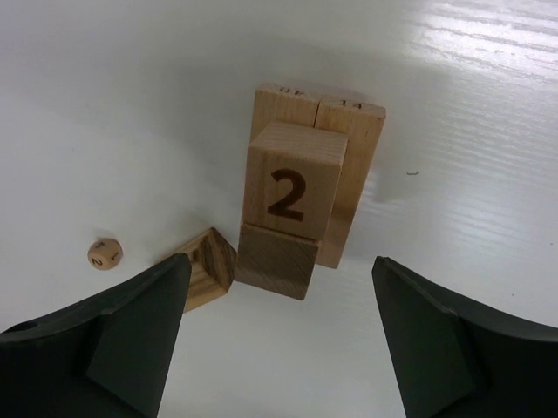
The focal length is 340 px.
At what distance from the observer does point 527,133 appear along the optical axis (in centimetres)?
14.0

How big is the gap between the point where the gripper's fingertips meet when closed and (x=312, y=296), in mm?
74

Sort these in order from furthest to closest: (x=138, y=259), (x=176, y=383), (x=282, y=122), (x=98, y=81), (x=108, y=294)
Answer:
1. (x=176, y=383)
2. (x=138, y=259)
3. (x=98, y=81)
4. (x=282, y=122)
5. (x=108, y=294)

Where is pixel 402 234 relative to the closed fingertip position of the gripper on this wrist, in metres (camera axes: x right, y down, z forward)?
(0.063, -0.010, 0.028)

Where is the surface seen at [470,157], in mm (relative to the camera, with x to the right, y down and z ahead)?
(81, -25, 150)

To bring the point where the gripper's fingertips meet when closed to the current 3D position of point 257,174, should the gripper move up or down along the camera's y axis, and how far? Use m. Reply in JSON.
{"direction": "up", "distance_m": 0.034}

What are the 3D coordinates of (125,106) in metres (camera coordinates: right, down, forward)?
(-0.082, -0.055, 0.175)

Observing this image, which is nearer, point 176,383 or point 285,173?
point 285,173

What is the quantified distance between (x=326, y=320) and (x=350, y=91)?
0.143m

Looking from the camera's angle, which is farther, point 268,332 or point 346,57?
point 268,332

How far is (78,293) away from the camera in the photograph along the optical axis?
0.269 meters

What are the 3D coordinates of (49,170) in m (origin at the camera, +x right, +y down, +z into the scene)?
(-0.145, -0.026, 0.209)

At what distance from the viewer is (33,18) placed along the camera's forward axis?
16.1 cm

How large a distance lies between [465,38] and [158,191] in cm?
16.7

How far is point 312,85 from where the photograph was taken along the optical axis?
0.490 ft

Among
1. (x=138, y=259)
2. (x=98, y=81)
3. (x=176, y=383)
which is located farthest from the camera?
(x=176, y=383)

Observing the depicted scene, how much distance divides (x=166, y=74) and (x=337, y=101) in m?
0.086

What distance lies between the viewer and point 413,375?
10.2 centimetres

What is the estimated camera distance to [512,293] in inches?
7.12

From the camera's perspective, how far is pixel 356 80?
0.144 metres

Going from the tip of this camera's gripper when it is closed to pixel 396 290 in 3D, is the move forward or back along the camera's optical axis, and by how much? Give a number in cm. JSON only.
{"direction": "back", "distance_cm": 3.2}

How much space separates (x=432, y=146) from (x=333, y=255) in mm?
65

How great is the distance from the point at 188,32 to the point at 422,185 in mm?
127

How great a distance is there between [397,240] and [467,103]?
0.242ft

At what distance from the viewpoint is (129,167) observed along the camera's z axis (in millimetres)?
194

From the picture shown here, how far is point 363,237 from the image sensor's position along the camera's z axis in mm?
184

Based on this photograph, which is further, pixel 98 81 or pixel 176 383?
pixel 176 383
